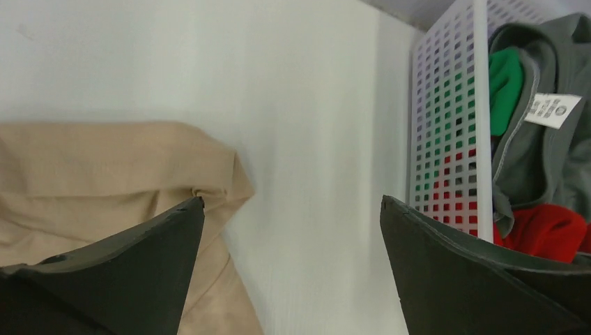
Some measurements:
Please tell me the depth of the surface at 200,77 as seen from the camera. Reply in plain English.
23.9 cm or so.
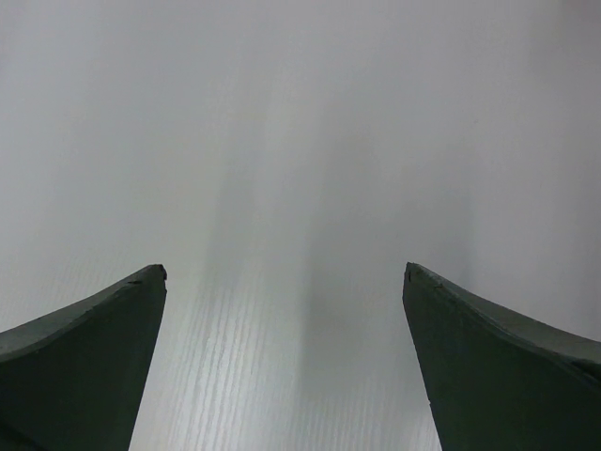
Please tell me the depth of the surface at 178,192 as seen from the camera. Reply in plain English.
26.1 cm or so.
